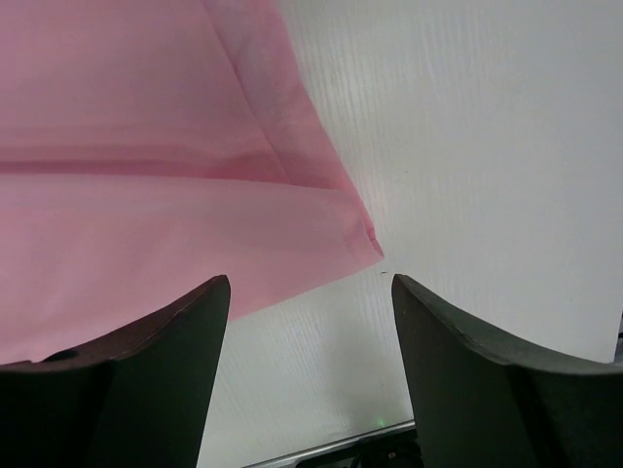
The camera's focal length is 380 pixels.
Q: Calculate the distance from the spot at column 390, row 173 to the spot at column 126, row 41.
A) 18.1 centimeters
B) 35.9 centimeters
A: A)
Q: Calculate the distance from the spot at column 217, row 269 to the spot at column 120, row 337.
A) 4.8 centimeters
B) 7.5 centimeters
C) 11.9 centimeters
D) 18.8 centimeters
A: D)
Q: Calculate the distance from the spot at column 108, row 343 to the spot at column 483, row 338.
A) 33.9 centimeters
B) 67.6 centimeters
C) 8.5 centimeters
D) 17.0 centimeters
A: C)
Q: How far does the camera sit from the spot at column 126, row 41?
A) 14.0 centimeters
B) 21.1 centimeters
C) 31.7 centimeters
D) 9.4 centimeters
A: B)
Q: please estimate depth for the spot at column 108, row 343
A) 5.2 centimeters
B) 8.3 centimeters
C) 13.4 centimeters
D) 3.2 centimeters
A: B)
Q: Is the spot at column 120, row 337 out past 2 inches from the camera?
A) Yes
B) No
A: A)
